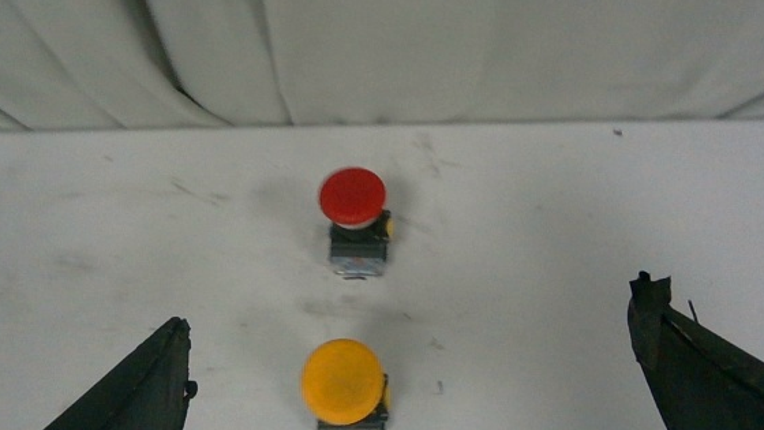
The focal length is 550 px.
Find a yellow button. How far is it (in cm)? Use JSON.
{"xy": [343, 376], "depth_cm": 24.8}
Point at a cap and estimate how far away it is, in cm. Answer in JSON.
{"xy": [352, 194], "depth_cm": 30.7}
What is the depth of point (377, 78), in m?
0.372
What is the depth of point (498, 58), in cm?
34.5
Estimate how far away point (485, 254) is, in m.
0.361
